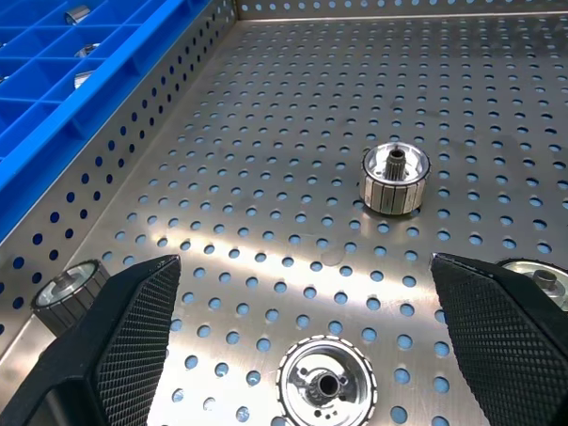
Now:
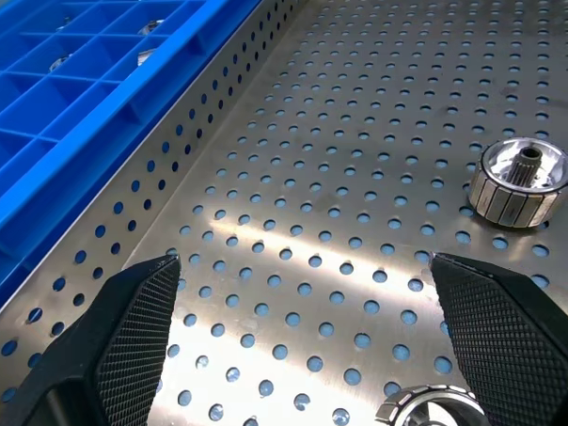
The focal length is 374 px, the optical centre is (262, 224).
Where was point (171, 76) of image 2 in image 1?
[102, 98]
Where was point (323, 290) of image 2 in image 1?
[239, 277]
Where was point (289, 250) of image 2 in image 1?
[212, 246]
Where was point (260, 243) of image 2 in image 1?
[188, 241]
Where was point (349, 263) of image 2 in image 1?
[263, 253]
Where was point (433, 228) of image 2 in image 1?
[332, 219]
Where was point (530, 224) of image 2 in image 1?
[404, 211]
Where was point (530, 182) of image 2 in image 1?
[402, 177]
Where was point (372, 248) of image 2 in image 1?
[282, 239]
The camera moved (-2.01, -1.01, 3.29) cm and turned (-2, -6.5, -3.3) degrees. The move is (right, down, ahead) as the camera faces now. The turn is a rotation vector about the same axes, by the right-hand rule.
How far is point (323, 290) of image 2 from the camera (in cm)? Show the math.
Same point in image 1: (239, 277)
Lens distortion: small
Without the rotation = (239, 277) rotated by (2, 6.5, 3.3) degrees = (279, 264)
Disparity in x = 279 - 323 = -44 px
Pixels from centre = 279 - 262 = 17 px
Depth = (focal length · move right - pixels from centre · move ahead) / disparity = (374 · (-2.01) - 17 · 3.29) / (-44) = (-751.74 - 55.93) / (-44) = -807.67 / (-44) = 18.4 cm
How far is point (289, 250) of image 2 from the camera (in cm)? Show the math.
Same point in image 1: (212, 246)
Lens distortion: small
Without the rotation = (212, 246) rotated by (2, 6.5, 3.3) degrees = (254, 231)
Disparity in x = 254 - 289 = -35 px
Pixels from centre = 254 - 262 = -8 px
Depth = (focal length · move right - pixels from centre · move ahead) / disparity = (374 · (-2.01) - (-8) · 3.29) / (-35) = (-751.74 - (-26.32)) / (-35) = -725.42 / (-35) = 20.7 cm
